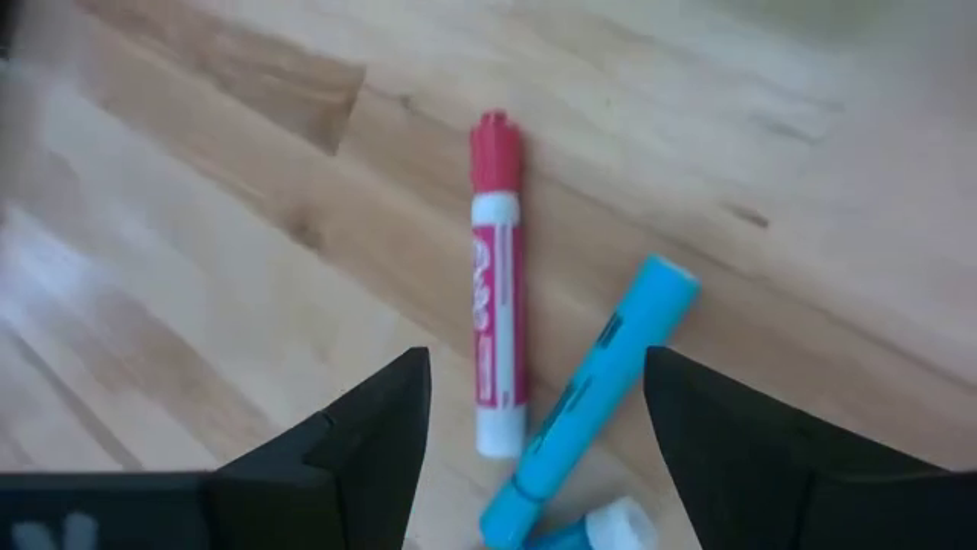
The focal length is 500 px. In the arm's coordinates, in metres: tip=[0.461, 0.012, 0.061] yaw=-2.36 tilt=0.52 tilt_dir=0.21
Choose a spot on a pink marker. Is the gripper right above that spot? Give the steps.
Pink marker: pixel (496, 144)
Where the gripper would land: (606, 315)
Error right in the picture ~ -0.037 m
Error up in the picture ~ 0.058 m
Picture right, in the arm's axes = (cos(yaw), sin(yaw)) = (cos(-2.36), sin(-2.36)) = (-0.710, -0.704)
Picture up, in the arm's axes = (-sin(yaw), cos(yaw)) = (0.704, -0.710)
Move = error right * picture right + error up * picture up = -0.037 * (-0.710, -0.704) + 0.058 * (0.704, -0.710) = (0.067, -0.015) m
New position = tip + move = (0.461, 0.012) + (0.067, -0.015) = (0.528, -0.003) m
Distance to move = sqrt(0.067**2 + (-0.015)**2) = 0.069 m
Lined up (within 0.02 m)? 0.069 >= 0.02, so no
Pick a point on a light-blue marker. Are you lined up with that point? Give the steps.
Light-blue marker: pixel (663, 291)
Where the gripper would land: (606, 315)
Error right in the picture ~ 0.020 m
Error up in the picture ~ 0.011 m
Picture right, in the arm's axes = (cos(yaw), sin(yaw)) = (cos(-2.36), sin(-2.36)) = (-0.710, -0.704)
Picture up, in the arm's axes = (-sin(yaw), cos(yaw)) = (0.704, -0.710)
Move = error right * picture right + error up * picture up = 0.020 * (-0.710, -0.704) + 0.011 * (0.704, -0.710) = (-0.006, -0.022) m
New position = tip + move = (0.461, 0.012) + (-0.006, -0.022) = (0.455, -0.010) m
Distance to move = sqrt((-0.006)**2 + (-0.022)**2) = 0.023 m
Lined up (within 0.02 m)? 0.023 >= 0.02, so no
